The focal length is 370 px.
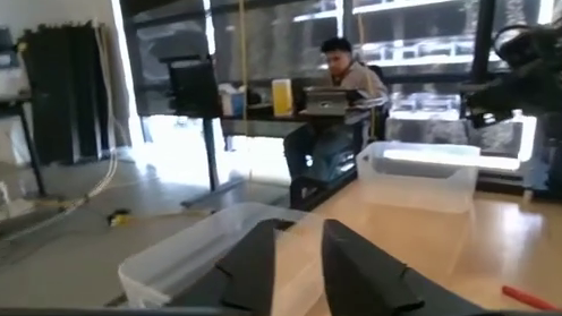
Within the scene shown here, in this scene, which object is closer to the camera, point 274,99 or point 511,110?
point 511,110

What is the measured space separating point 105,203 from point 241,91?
1.70 metres

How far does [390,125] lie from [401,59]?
0.54 m

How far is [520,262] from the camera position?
0.45m

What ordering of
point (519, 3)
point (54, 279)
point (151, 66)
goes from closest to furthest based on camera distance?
point (54, 279)
point (519, 3)
point (151, 66)

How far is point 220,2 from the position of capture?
11.841 feet

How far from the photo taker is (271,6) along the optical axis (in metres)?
3.41

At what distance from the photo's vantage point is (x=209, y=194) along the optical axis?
3.30 m

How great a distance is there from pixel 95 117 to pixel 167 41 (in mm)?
1181

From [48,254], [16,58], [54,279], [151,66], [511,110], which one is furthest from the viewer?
[151,66]

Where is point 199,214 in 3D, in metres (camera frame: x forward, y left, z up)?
(2.880, 0.647, -0.451)

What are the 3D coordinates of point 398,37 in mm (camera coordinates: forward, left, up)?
(3047, -945, 970)

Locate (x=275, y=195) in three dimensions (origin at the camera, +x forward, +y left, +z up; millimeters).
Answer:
(3214, 48, -330)

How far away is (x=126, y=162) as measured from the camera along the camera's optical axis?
4.46m

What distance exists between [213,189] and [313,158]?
3.526ft

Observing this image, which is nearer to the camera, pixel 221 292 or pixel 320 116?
pixel 221 292

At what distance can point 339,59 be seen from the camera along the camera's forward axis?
2595 mm

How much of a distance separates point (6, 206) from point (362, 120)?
113.85 inches

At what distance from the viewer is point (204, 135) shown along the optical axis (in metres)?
3.26

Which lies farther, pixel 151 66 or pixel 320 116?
pixel 151 66

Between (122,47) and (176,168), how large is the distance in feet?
4.92

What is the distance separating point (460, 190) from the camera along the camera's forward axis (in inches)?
23.82

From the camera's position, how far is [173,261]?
1.294 feet
